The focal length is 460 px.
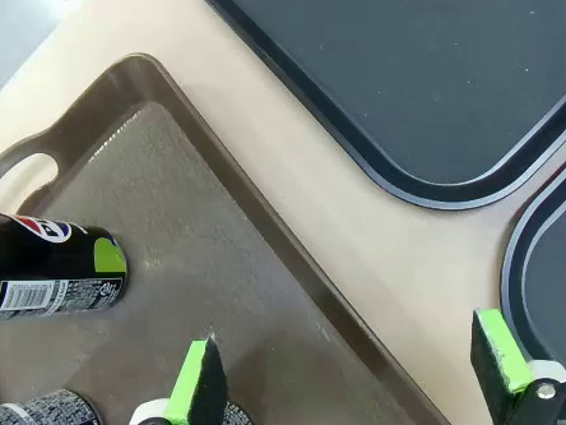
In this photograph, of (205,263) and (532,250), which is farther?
(205,263)

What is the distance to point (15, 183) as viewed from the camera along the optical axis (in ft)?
1.008

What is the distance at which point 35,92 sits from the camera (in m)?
0.315

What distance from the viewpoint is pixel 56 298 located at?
0.687 ft

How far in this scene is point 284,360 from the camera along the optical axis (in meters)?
0.245

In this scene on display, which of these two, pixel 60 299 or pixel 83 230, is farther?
pixel 83 230

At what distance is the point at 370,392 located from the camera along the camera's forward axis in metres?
0.232

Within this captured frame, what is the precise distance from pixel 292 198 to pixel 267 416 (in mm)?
124

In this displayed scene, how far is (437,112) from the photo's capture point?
23.8 centimetres

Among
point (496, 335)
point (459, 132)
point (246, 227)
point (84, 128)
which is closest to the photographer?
point (496, 335)

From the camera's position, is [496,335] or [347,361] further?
[347,361]

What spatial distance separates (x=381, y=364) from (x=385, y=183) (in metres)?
0.095

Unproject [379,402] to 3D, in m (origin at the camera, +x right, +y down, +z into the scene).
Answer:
(0.050, 0.102, 0.230)

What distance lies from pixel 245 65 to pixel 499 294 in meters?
0.196

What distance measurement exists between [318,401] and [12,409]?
17.5 centimetres

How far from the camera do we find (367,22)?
0.252 meters

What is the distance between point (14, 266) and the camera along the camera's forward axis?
0.179 m

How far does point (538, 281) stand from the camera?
8.54 inches

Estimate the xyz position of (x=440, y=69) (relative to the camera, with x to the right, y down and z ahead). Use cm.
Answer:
(8.8, -7.9, 23.9)

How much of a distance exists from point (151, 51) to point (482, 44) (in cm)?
21.1

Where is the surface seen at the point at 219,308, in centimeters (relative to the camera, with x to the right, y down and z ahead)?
(-3.6, 5.4, 25.6)

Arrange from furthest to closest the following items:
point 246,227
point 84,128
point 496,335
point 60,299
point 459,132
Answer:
point 84,128 → point 246,227 → point 459,132 → point 60,299 → point 496,335

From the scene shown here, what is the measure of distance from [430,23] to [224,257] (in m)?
0.179
